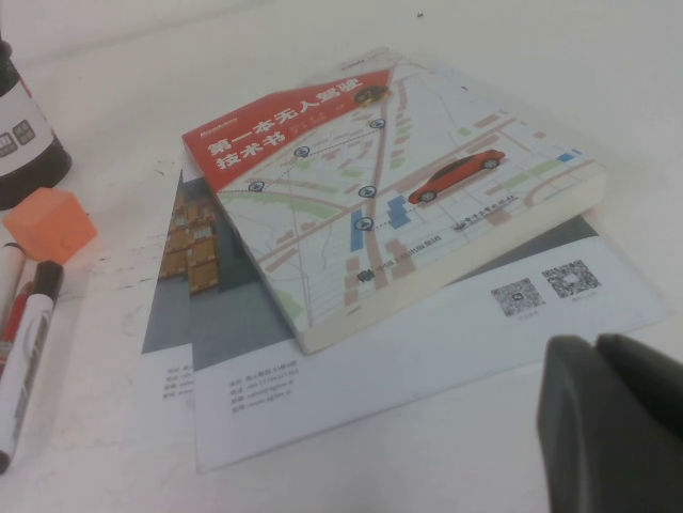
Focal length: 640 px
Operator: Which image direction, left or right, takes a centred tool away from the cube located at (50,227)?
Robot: Right.
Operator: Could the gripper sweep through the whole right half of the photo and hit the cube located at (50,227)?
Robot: No.
